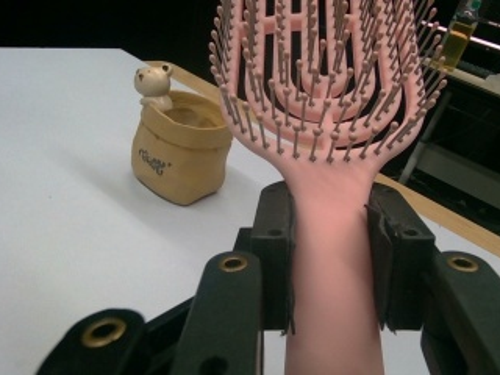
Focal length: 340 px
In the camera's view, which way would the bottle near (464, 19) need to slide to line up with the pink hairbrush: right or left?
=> Left
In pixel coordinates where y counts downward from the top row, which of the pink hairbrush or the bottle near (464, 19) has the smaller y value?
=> The bottle
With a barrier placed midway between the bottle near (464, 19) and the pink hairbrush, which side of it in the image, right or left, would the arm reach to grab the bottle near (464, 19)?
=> Right
